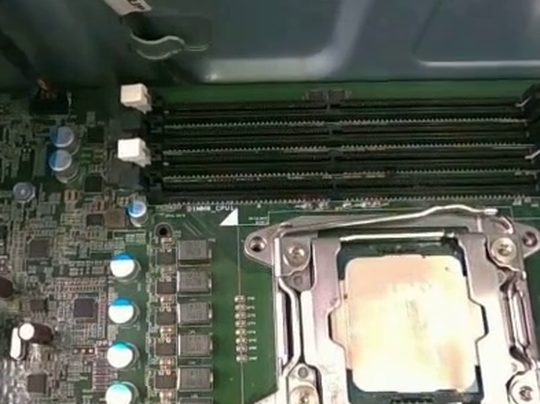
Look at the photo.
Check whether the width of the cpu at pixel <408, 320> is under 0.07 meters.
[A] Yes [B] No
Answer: [A] Yes
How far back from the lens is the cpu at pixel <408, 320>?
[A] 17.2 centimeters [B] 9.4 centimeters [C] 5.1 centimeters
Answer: [A] 17.2 centimeters
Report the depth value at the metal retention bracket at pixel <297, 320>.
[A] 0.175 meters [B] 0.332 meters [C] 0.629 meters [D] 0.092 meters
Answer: [A] 0.175 meters
